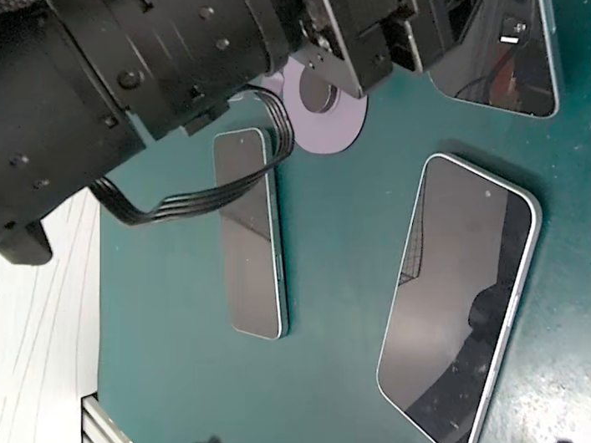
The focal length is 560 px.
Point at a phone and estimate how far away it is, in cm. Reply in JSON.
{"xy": [477, 218], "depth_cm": 29.2}
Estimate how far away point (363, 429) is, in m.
0.367
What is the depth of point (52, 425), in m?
0.682
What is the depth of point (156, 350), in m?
0.564
